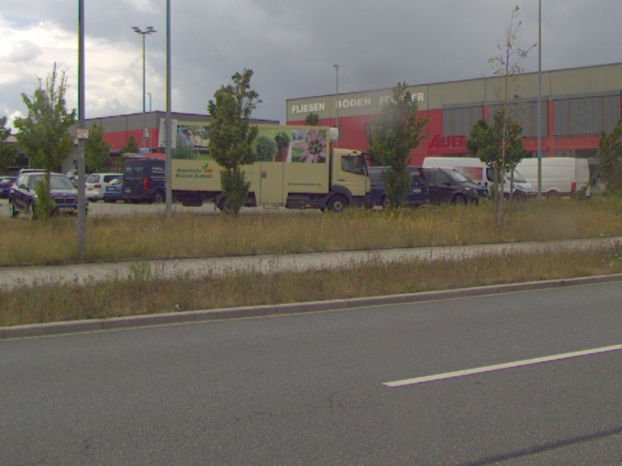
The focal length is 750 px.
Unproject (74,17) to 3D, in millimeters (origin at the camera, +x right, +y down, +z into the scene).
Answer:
(-4494, -3917, 13886)

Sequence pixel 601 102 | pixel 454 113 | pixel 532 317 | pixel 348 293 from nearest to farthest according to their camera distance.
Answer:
pixel 532 317 → pixel 348 293 → pixel 601 102 → pixel 454 113

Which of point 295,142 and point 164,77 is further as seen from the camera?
point 295,142

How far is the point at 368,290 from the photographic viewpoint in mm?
10526

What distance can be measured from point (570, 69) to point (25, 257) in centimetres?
6341

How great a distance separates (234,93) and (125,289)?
14891mm

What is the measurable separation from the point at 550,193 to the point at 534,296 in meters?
29.2

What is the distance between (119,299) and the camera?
9615 mm

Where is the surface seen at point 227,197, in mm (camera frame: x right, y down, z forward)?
(-2788, -1159, 24904)

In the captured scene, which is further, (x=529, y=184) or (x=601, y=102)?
(x=601, y=102)

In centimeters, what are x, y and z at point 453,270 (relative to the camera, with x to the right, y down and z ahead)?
(225, 56, 1201)

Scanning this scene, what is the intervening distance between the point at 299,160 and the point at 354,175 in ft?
7.62

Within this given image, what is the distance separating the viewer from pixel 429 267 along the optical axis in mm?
12852

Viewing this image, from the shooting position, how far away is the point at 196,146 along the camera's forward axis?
2845 centimetres

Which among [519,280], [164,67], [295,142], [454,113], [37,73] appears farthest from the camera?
[454,113]

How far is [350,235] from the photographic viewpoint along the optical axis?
1839 cm

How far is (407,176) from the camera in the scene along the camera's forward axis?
107 ft

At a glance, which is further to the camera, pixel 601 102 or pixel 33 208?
pixel 601 102

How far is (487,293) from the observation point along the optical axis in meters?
10.8

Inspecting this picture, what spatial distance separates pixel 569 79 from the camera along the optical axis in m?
68.1

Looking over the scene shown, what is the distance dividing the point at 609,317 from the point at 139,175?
32.2 metres

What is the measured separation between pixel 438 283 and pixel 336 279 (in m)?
1.59

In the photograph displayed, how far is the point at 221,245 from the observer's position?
51.6 ft
